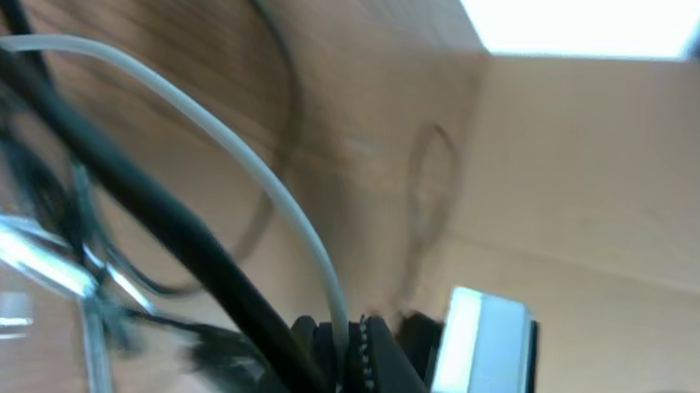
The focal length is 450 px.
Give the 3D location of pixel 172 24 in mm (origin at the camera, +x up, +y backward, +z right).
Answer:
(112, -286, -115)

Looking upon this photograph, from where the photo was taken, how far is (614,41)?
2.784ft

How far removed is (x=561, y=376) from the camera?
2.881ft

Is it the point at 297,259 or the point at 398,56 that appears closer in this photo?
the point at 297,259

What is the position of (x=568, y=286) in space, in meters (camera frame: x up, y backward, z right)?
(-0.172, -0.883, 0.420)

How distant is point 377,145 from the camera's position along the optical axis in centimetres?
59.7

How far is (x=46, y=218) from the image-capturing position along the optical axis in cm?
24.3

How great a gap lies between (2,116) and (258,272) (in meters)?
0.255

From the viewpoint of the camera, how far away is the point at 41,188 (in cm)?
23.7

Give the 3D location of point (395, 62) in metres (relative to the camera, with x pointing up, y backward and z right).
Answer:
(0.177, -0.592, 0.059)

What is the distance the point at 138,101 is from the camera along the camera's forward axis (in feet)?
0.910

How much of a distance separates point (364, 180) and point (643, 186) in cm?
57.9

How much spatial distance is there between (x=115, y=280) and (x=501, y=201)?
810mm

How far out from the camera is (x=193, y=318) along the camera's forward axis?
0.363 metres

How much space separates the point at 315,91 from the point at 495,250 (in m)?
0.644

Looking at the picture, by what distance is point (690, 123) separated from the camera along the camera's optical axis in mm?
811

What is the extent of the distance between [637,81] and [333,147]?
683 millimetres

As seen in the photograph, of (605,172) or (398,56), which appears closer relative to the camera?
(398,56)

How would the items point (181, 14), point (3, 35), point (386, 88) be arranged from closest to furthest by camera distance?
point (3, 35) → point (181, 14) → point (386, 88)

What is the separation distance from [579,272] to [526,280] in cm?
9.8

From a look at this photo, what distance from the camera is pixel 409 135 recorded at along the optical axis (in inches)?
27.19

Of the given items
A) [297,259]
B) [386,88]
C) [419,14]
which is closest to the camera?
[297,259]

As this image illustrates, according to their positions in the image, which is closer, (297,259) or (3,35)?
(3,35)
